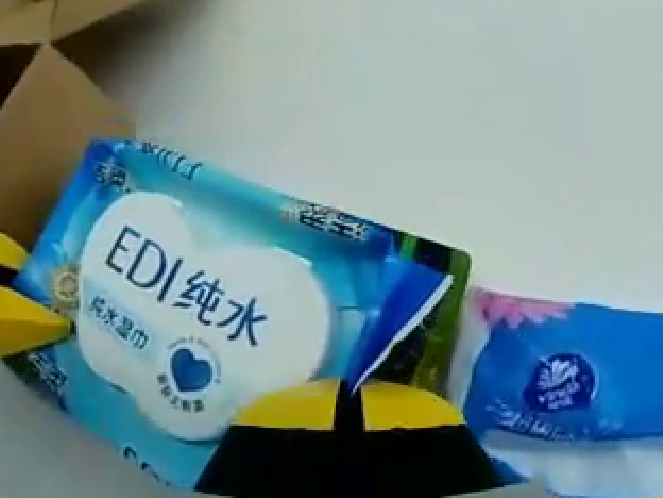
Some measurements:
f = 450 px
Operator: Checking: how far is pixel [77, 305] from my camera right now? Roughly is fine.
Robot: roughly 6 in
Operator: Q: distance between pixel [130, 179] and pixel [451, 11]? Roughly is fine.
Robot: roughly 8 in
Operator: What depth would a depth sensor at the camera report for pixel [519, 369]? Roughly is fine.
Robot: roughly 4 in
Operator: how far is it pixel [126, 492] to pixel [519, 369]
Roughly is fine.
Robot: roughly 8 in
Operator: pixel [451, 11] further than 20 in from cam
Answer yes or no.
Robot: no
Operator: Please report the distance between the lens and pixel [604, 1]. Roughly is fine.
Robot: roughly 8 in
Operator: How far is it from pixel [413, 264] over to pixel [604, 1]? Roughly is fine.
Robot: roughly 8 in
